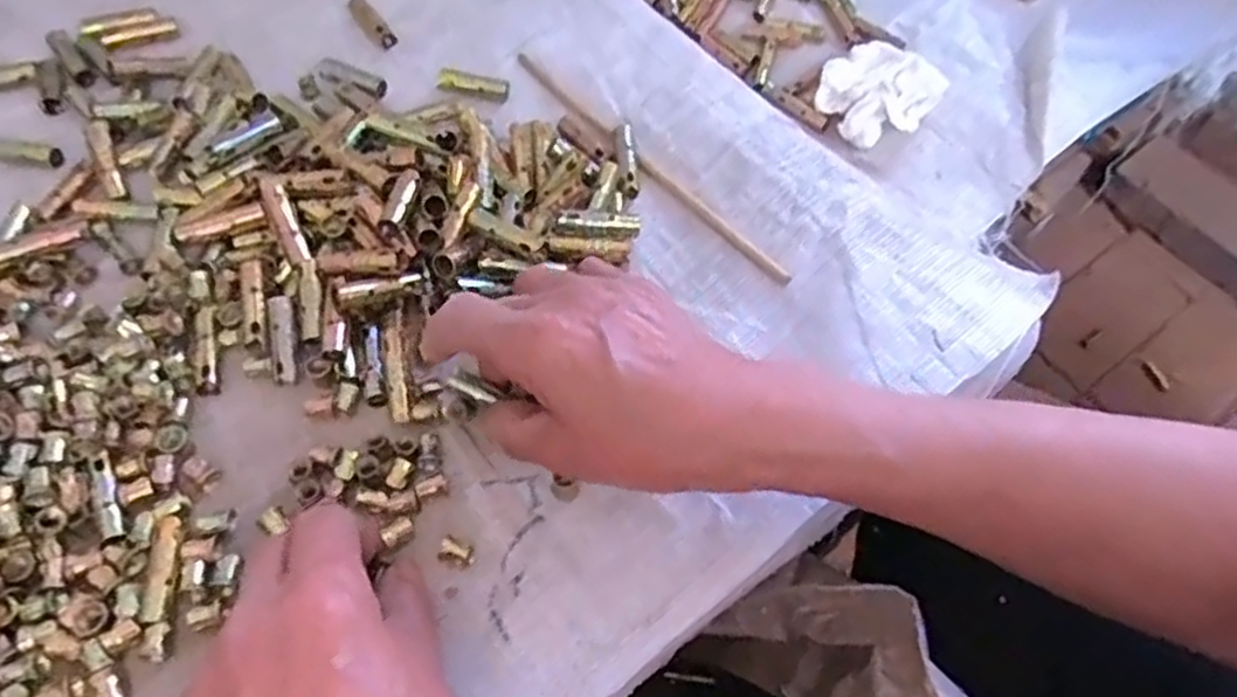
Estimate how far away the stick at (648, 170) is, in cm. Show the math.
Opposite edges: (517, 57), (788, 282)
Physical size ≈ 18.9 cm
Size in pixels = sqrt((788 - 517)^2 + (282 - 57)^2) = 352 px
Focal length ≈ 800 px
Depth = focal length * physical size / size in pixels = 800 * 18.9 / 352 = 43.0 cm
